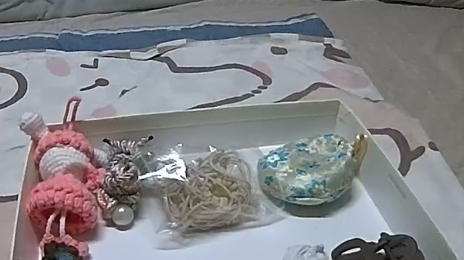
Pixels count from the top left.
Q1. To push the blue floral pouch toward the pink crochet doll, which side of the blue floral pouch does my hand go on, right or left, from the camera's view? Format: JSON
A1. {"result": "right"}

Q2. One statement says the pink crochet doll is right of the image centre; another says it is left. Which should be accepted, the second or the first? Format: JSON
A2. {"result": "the second"}

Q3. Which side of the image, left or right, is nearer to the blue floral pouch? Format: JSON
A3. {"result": "right"}

